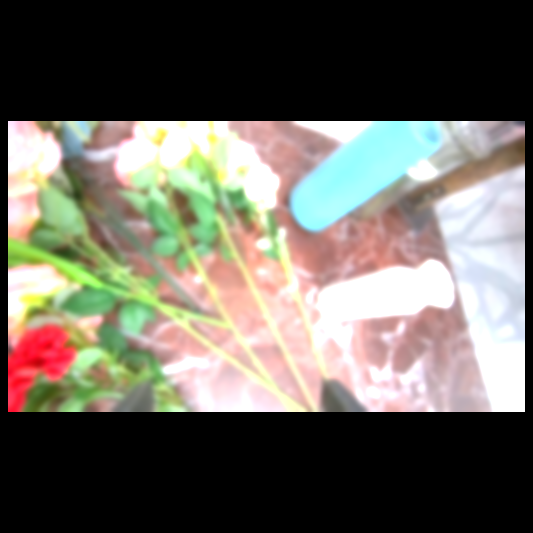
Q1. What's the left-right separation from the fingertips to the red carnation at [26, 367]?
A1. Left: 16 cm.

